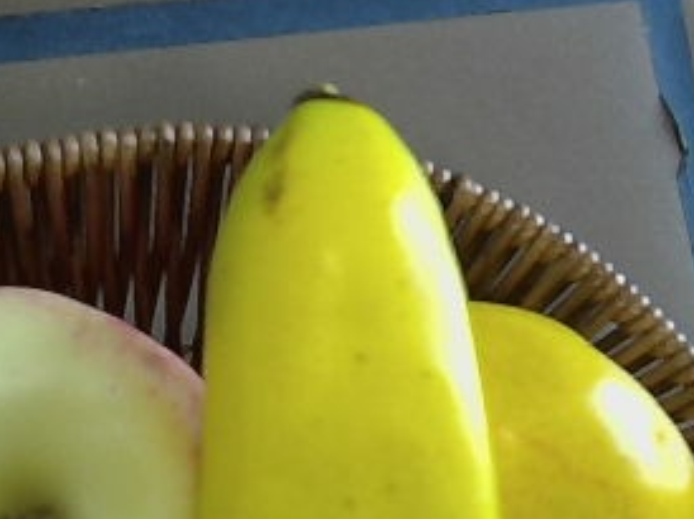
The distance from the camera to pixel (690, 188) minus the distance to pixel (64, 505) comes out to 13.8 centimetres.
Seen from the camera, of pixel (122, 259) and pixel (358, 211) the further one is pixel (122, 259).
The distance from the camera to pixel (297, 373) is 12.4 centimetres.
